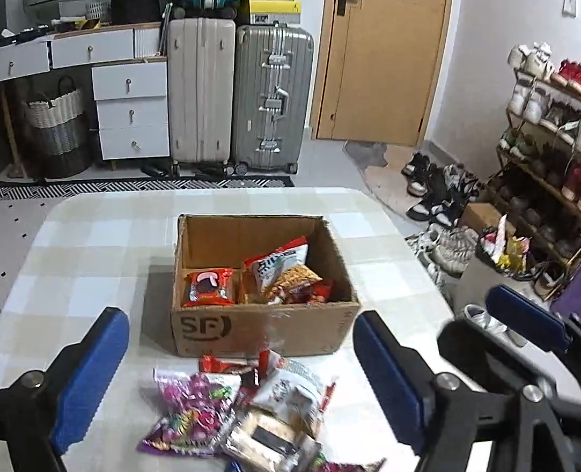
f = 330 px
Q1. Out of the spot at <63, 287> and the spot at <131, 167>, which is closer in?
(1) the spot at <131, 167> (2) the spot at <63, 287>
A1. 2

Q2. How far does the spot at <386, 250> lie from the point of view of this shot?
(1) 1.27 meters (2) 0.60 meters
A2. 2

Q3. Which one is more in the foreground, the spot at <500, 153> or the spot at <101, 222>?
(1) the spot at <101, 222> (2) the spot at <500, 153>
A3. 1

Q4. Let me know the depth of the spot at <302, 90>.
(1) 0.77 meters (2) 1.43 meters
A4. 2

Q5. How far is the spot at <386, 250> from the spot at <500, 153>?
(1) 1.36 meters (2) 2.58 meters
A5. 1

